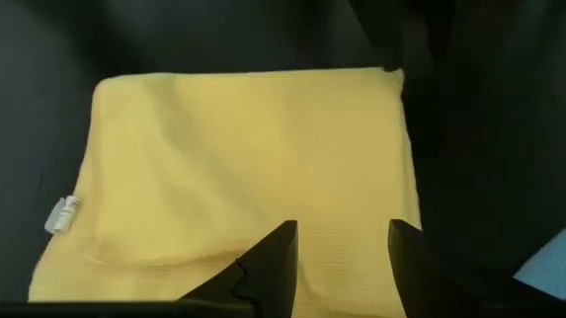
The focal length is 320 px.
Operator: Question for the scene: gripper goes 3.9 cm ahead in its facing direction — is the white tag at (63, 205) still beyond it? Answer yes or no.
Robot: yes
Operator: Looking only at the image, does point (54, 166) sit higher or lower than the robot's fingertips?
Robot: higher
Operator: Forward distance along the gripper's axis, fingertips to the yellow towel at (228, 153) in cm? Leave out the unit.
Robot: 7.9
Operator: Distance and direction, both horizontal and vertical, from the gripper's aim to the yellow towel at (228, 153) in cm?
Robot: left by 6.0, up by 0.8
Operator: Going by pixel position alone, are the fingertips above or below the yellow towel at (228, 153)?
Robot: below
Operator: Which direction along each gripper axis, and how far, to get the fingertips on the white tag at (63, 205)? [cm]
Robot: left by 15.9, down by 2.2, forward by 7.3
